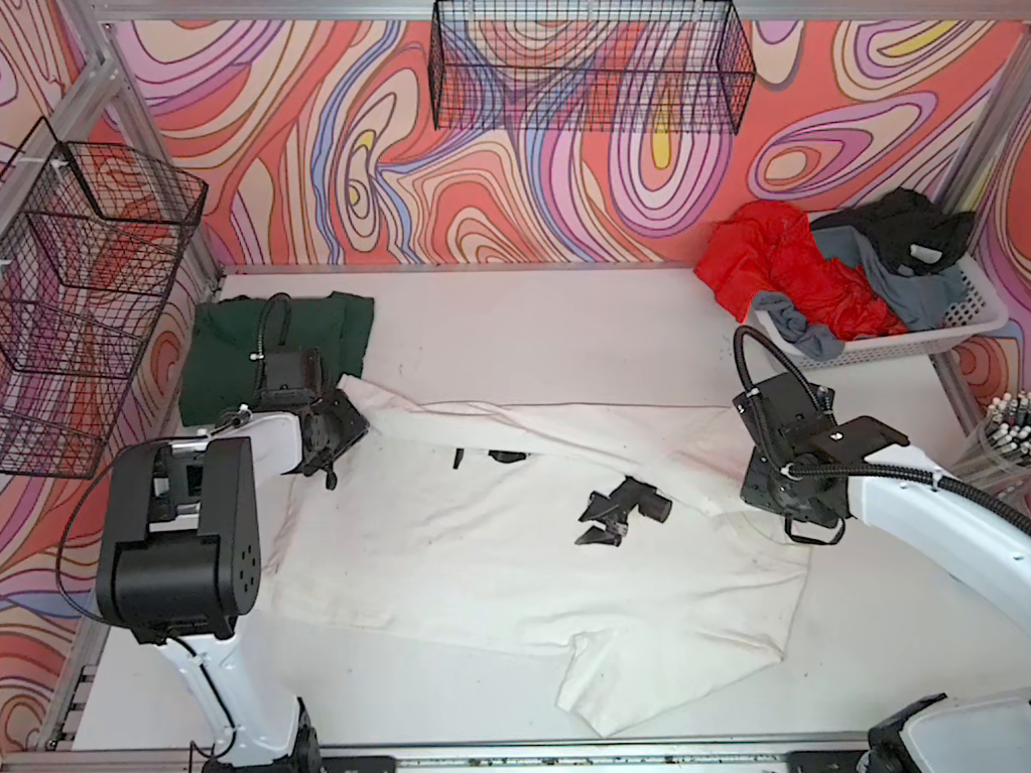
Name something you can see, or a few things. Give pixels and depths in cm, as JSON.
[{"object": "white printed t-shirt", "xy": [600, 540], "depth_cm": 92.7}, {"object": "white plastic laundry basket", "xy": [978, 304], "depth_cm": 109.2}, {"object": "cup of pens", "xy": [1022, 436], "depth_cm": 81.9}, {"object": "grey t-shirt", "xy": [911, 296], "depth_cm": 108.9}, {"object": "red t-shirt", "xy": [747, 252], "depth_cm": 109.4}, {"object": "black t-shirt", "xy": [906, 224], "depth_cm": 114.1}]
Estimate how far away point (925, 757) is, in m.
0.627
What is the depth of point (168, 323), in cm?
117.0
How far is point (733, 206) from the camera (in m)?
1.216
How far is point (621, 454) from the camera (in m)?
0.994
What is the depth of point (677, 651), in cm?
83.7
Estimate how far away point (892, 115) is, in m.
1.090
